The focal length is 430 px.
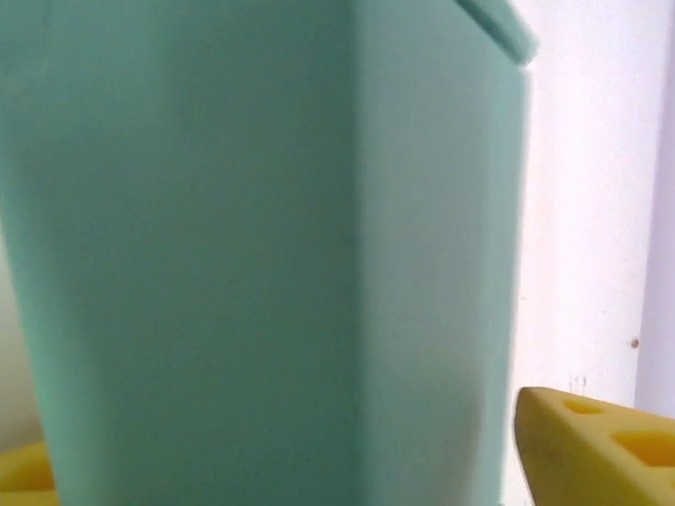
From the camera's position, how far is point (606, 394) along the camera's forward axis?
1.167 feet

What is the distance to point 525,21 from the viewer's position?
7.21 inches

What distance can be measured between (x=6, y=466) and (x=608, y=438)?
0.097 m

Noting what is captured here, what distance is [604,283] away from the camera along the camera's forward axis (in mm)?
309

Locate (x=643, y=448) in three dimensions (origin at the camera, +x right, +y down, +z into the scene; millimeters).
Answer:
(52, 33, 72)

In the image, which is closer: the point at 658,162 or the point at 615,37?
the point at 615,37

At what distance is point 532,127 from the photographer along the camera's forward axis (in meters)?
0.201

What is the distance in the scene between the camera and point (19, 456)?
0.071m

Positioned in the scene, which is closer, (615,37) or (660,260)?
(615,37)

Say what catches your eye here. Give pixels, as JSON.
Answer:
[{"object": "paper box", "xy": [258, 252]}]

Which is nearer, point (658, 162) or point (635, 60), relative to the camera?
point (635, 60)

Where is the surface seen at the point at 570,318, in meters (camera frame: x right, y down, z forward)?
(0.150, 0.042, 0.275)

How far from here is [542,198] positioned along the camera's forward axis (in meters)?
0.221

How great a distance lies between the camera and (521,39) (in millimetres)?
182

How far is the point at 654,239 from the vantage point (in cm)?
36.7

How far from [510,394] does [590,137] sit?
0.514 feet

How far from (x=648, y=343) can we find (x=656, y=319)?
0.085 feet

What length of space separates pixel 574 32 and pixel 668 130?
0.186 metres
